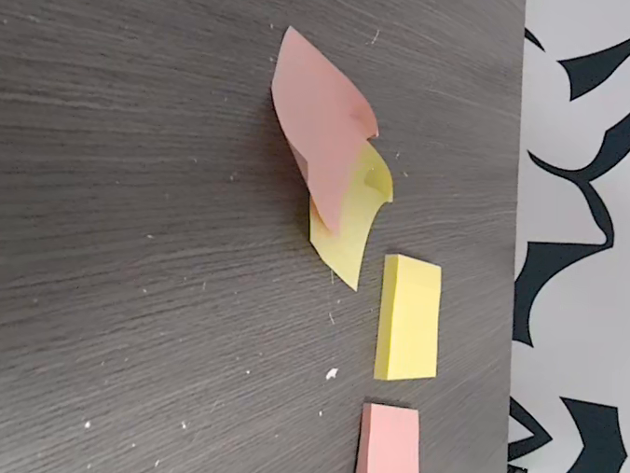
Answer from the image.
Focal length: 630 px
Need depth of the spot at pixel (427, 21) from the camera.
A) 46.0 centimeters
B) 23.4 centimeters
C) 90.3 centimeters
A)
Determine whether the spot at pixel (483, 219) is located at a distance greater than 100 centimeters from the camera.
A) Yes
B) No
B)
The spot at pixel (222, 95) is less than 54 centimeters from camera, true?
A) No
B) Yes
B)
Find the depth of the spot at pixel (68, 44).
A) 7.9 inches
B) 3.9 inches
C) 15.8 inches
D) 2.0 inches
A)
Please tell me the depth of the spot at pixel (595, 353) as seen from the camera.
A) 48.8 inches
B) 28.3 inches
B)
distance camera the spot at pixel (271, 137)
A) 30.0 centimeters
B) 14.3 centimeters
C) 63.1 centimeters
A)
